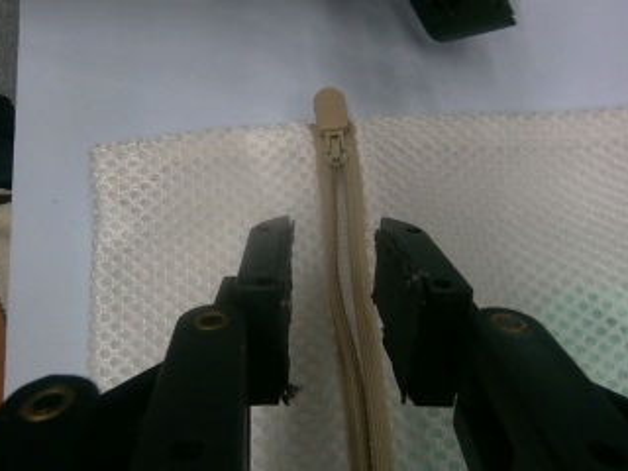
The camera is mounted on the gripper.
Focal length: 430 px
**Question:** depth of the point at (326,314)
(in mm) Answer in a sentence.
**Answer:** The point at (326,314) appears at a camera distance of 135 mm.

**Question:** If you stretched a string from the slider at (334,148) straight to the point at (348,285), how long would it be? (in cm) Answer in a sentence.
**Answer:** Measured point to point, the slider at (334,148) and the point at (348,285) are 4.6 cm apart.

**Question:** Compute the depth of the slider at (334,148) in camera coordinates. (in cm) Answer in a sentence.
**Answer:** From where the picture was taken, the slider at (334,148) is about 14.4 cm away.

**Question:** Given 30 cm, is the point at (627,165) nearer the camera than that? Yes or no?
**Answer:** Yes.

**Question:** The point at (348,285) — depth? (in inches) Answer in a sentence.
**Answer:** The point at (348,285) has a depth from the camera of 5.4 in.

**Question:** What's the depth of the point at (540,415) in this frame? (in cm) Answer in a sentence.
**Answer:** The distance from the camera to the point at (540,415) is 5.2 cm.

